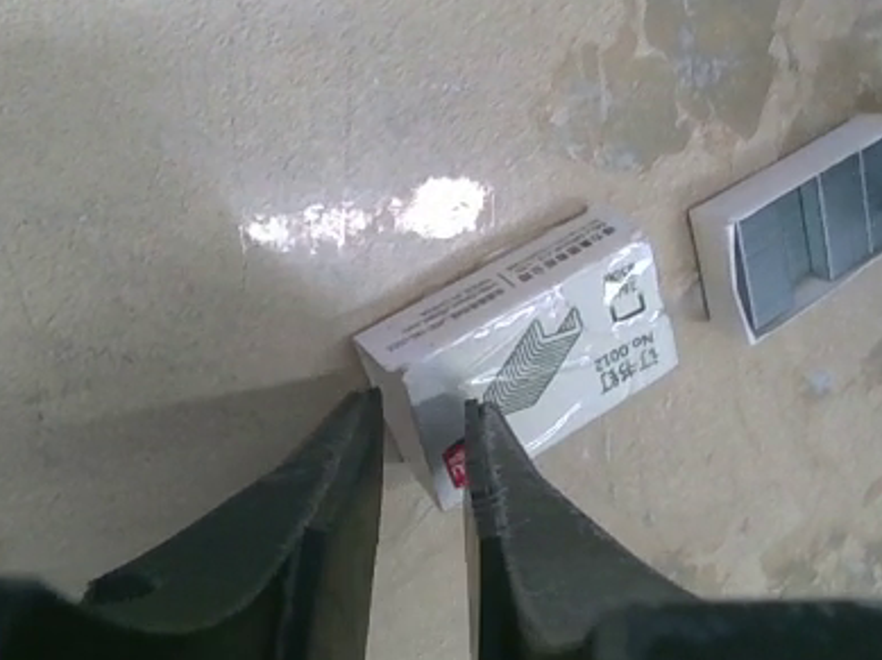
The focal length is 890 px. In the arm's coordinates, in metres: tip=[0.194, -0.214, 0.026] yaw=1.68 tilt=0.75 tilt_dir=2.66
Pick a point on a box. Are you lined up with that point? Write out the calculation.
Box: at (558, 330)
Going straight down, the gripper lands at: (421, 416)
Gap right in the image ≈ 0.025 m
Gap up in the image ≈ 0.011 m
Image right, in the arm's axes = (cos(yaw), sin(yaw)) = (cos(1.68), sin(1.68)) = (-0.109, 0.994)
Image up, in the arm's axes = (-sin(yaw), cos(yaw)) = (-0.994, -0.109)
Move = gap right * image right + gap up * image up = 0.025 * (-0.109, 0.994) + 0.011 * (-0.994, -0.109) = (-0.014, 0.024) m
New position = tip + move = (0.194, -0.214) + (-0.014, 0.024) = (0.180, -0.190) m
Distance to move = sqrt((-0.014)^2 + 0.024^2) = 0.028 m
Lined up (within 0.02 m)? 0.028 >= 0.02, so no
